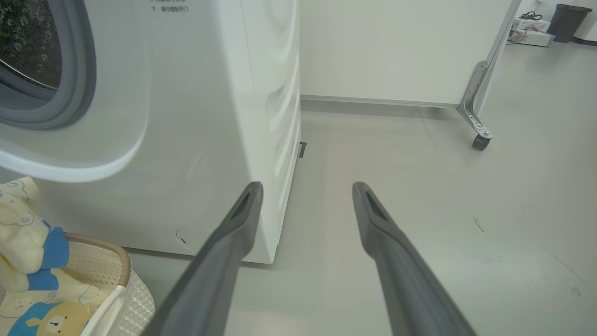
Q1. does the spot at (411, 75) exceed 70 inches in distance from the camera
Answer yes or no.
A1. No

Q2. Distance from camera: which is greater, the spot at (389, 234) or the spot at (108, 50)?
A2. The spot at (108, 50)

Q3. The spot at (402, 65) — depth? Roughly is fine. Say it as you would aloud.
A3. Twenty-nine inches

